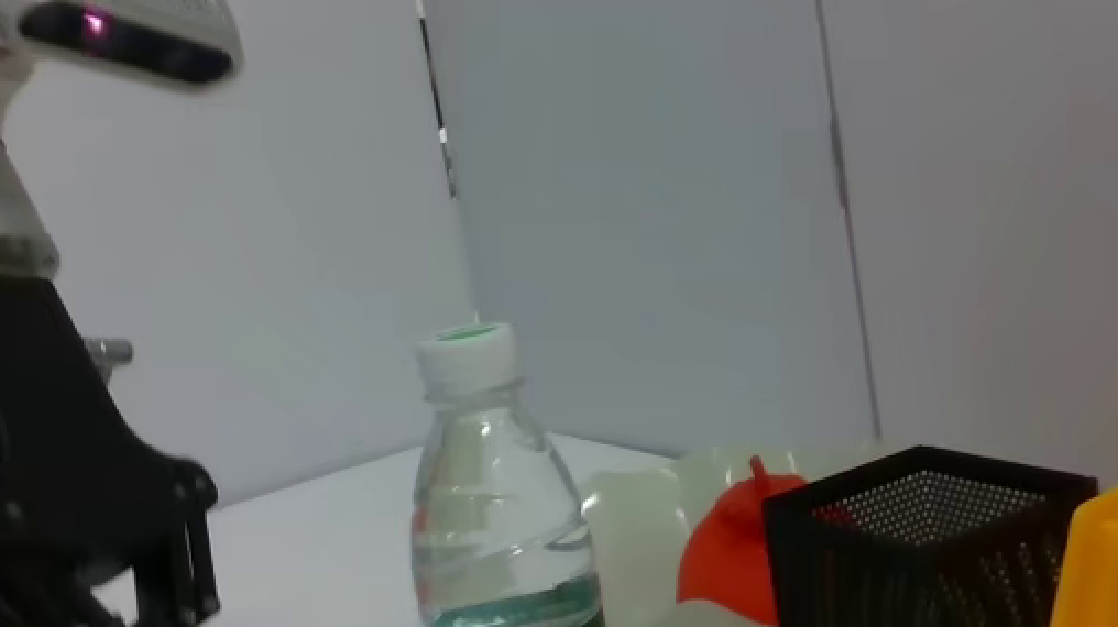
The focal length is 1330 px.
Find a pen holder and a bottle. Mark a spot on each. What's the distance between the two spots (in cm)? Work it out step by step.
Pen holder: pixel (912, 623), depth ≈ 37.3 cm
Bottle: pixel (509, 610), depth ≈ 41.7 cm
Gap in the image plane ≈ 11.3 cm
Depth gap = 41.7 - 37.3 = 4.4 cm
Distance = sqrt(gap in the image plane^2 + depth gap^2) = sqrt(11.3^2 + 4.4^2) = 12.1 cm
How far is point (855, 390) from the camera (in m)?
0.731
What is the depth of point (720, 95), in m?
0.767
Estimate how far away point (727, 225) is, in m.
0.788
